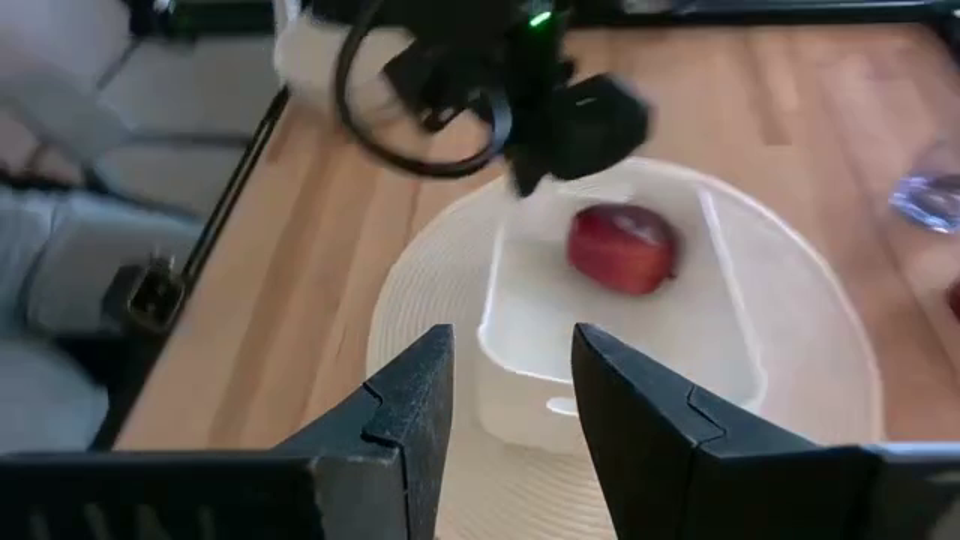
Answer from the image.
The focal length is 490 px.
Prompt: How far must I translate sideways so my jaws align with the fruit at (621,237)?
A. 3.5 inches left B. 3.5 inches right
Response: B. 3.5 inches right

Prompt: How far should the end effector advance along its axis to be level with the fruit at (621,237)?
A. 14.9 inches B. 40.4 inches C. 24.5 inches D. 9.0 inches
Response: D. 9.0 inches

